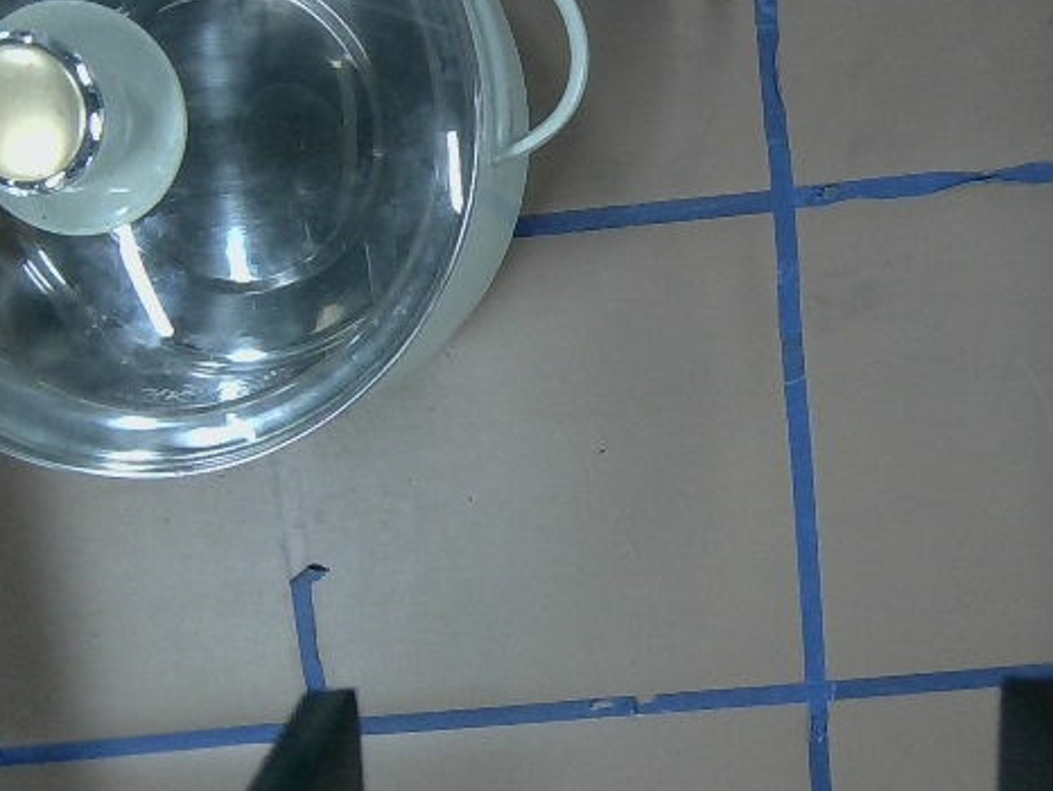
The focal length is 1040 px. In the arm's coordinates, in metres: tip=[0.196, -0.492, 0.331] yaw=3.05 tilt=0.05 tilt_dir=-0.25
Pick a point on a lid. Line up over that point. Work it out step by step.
Lid: at (116, 125)
Where the gripper would land: (656, 392)
Offset right in the picture ≈ -0.153 m
Offset up in the picture ≈ 0.105 m
Picture right, in the arm's axes = (cos(yaw), sin(yaw)) = (cos(3.05), sin(3.05)) = (-0.996, 0.091)
Picture up, in the arm's axes = (-sin(yaw), cos(yaw)) = (-0.091, -0.996)
Move = offset right * picture right + offset up * picture up = -0.153 * (-0.996, 0.091) + 0.105 * (-0.091, -0.996) = (0.143, -0.119) m
New position = tip + move = (0.196, -0.492) + (0.143, -0.119) = (0.339, -0.611) m
Distance to move = sqrt(0.143^2 + (-0.119)^2) = 0.186 m
Already lined up (within 0.02 m)? 0.186 >= 0.02, so no
